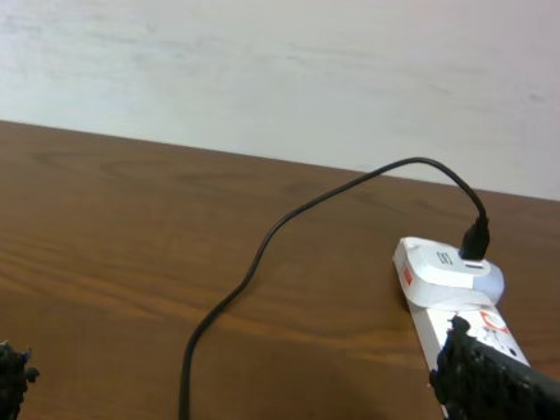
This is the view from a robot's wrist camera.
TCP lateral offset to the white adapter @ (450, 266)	right 175 mm
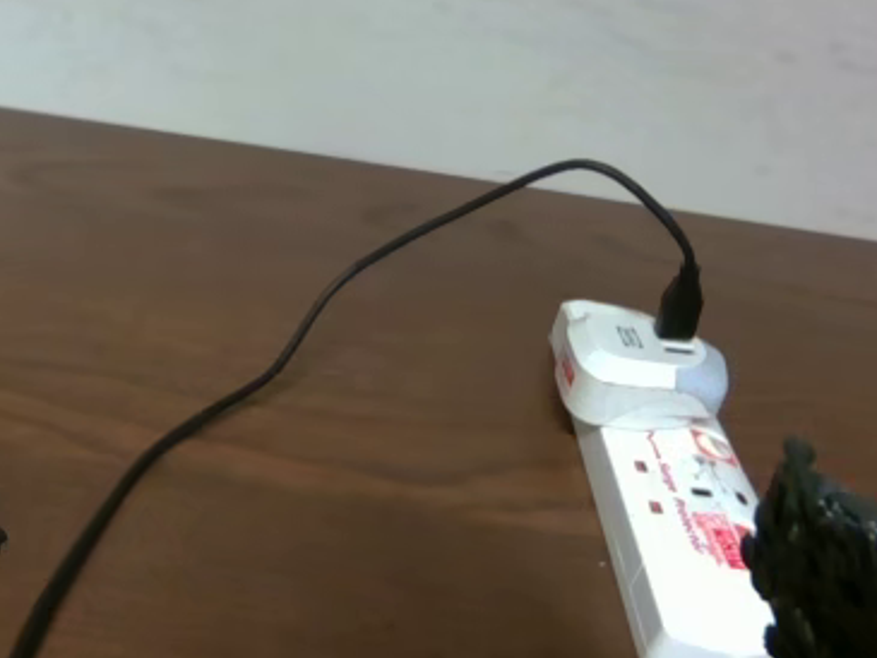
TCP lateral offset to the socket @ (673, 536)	right 121 mm
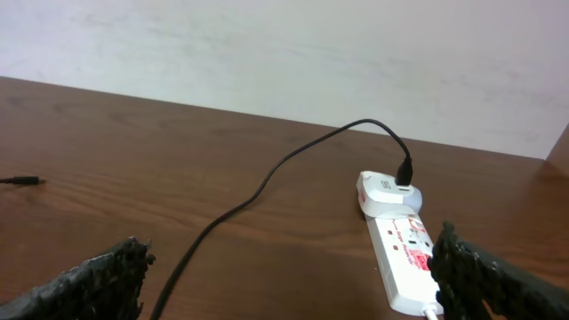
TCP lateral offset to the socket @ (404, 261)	right 122 mm
